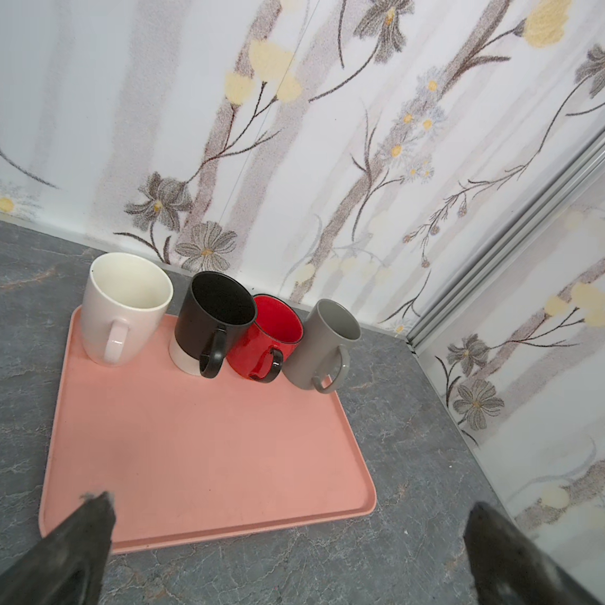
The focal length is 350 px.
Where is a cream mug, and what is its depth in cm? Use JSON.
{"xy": [129, 289], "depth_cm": 39.5}
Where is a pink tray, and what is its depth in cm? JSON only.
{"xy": [221, 457], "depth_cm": 39.9}
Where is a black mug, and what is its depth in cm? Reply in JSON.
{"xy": [204, 316], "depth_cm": 39.4}
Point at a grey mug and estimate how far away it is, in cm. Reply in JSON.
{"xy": [320, 358], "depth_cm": 50.8}
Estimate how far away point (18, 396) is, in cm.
33.4
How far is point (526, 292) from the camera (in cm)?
75.5
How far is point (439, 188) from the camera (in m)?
0.690
